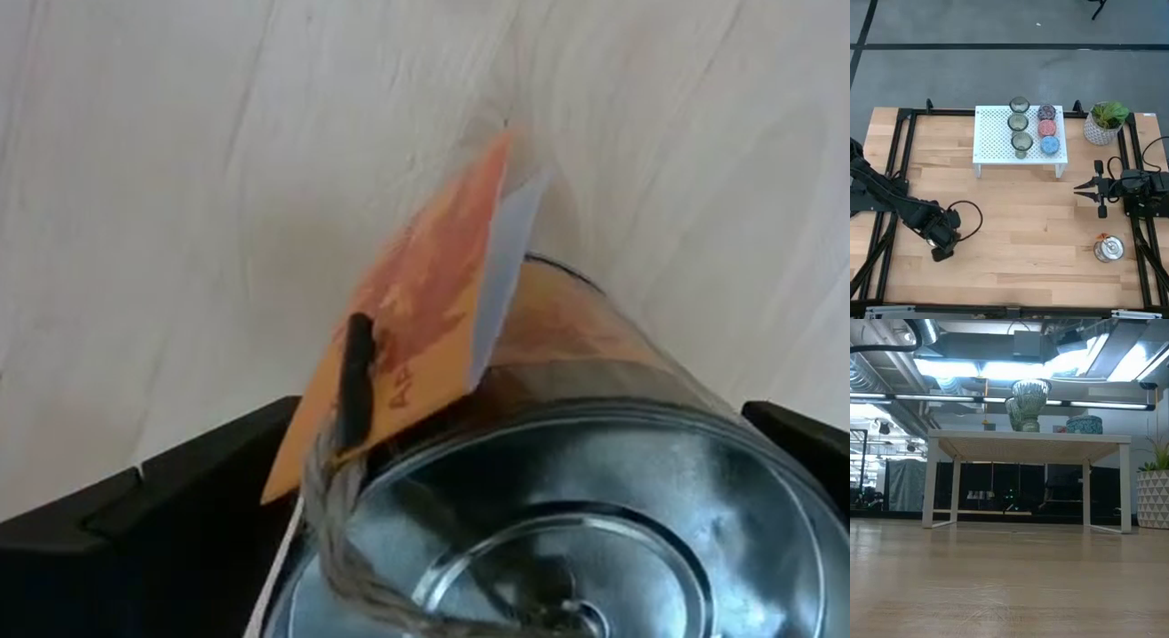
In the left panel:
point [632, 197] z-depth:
142 mm
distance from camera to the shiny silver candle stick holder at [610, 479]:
71 mm
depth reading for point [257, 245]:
145 mm
